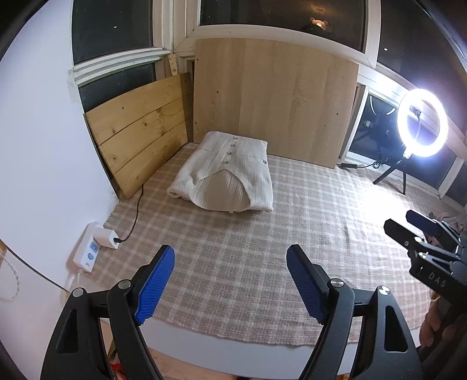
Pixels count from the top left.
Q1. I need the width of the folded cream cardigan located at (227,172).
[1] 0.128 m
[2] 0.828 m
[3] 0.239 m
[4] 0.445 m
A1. [3] 0.239 m

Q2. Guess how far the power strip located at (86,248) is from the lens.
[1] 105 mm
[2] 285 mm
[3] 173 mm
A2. [2] 285 mm

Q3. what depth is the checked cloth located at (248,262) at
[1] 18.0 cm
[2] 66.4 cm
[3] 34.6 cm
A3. [3] 34.6 cm

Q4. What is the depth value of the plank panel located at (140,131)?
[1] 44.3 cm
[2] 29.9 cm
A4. [1] 44.3 cm

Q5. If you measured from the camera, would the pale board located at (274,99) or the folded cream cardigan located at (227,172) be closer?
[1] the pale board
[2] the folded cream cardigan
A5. [2] the folded cream cardigan

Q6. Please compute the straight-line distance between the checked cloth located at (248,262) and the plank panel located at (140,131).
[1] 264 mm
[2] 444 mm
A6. [2] 444 mm

